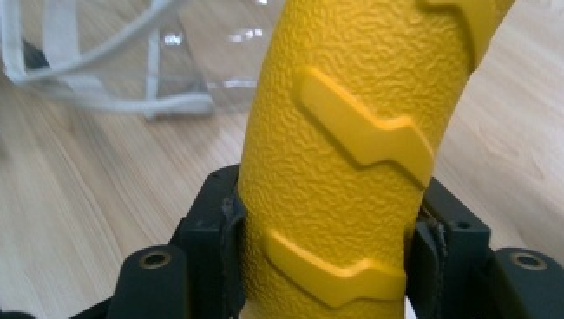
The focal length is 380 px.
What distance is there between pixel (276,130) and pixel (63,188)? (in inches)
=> roughly 11.9 inches
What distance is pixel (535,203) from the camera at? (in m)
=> That's 0.281 meters.
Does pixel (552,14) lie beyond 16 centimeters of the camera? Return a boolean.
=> true
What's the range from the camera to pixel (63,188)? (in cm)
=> Roughly 31.2 centimeters.
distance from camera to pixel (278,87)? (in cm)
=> 6.9 centimeters from the camera.
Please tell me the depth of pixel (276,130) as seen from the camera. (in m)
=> It's about 0.070 meters away.
